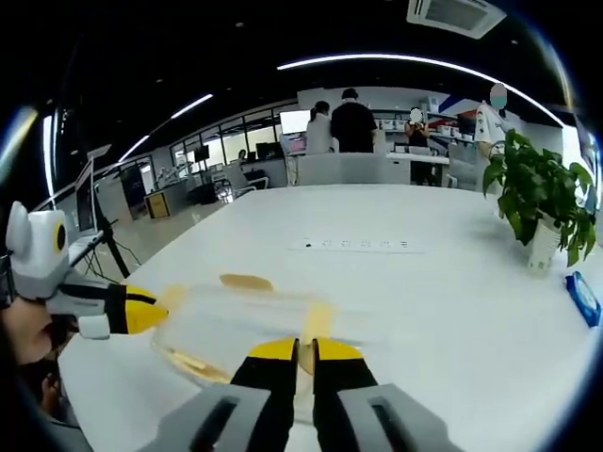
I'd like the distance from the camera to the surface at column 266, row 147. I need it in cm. Roughly 371.4 cm.
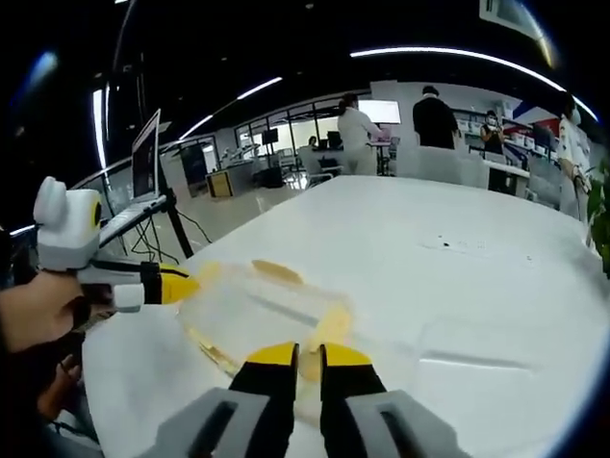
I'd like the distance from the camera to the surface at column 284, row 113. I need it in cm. Roughly 452.9 cm.
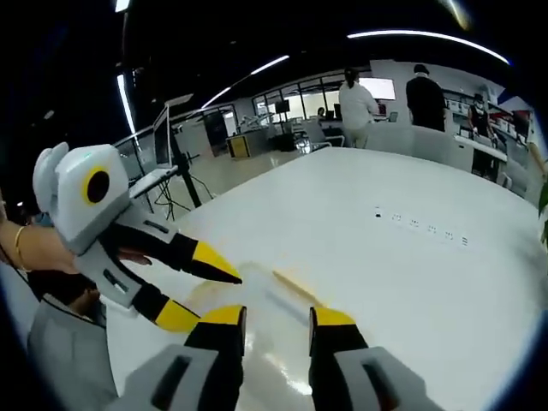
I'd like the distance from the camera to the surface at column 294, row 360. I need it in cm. Roughly 15.1 cm.
